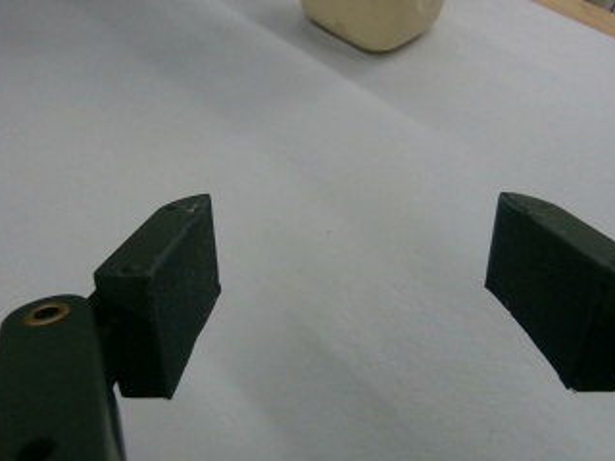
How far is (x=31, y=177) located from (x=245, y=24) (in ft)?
0.561

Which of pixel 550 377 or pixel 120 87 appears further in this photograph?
pixel 120 87

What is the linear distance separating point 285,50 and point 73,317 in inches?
9.52

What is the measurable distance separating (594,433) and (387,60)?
0.232m

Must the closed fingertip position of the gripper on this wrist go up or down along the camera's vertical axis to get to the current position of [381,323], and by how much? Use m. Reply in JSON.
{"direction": "down", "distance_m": 0.028}

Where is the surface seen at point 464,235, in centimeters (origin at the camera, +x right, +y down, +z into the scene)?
(7.4, 0.2, 19.3)

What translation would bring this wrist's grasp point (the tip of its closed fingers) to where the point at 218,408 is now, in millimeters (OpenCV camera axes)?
(-43, 51, 30)

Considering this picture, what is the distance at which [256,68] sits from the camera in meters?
0.258

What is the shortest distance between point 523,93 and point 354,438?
24.0 centimetres

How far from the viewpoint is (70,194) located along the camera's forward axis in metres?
0.192

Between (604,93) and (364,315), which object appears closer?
(364,315)

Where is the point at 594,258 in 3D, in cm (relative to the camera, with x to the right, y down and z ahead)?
(5.2, 0.5, 7.2)

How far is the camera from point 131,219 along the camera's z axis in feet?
0.609

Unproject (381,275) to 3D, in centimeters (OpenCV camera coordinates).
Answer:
(3.2, 1.9, 17.7)

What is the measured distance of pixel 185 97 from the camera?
0.781 feet

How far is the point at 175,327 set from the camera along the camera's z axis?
3.19 inches

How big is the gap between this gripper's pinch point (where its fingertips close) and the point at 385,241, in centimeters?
7.9

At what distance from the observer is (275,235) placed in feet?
0.609

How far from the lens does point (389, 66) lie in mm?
271

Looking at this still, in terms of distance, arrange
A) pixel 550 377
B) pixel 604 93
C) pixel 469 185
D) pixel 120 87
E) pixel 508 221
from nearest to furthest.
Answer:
pixel 508 221
pixel 550 377
pixel 469 185
pixel 120 87
pixel 604 93

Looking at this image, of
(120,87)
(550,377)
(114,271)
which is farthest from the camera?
(120,87)

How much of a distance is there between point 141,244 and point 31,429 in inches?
1.46

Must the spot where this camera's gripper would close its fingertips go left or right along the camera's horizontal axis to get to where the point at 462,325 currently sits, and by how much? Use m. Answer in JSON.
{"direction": "right", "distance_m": 0.049}

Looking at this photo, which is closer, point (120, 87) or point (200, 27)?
point (120, 87)

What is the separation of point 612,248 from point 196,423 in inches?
5.02

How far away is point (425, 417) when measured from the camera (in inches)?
5.61

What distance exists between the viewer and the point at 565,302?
0.079m
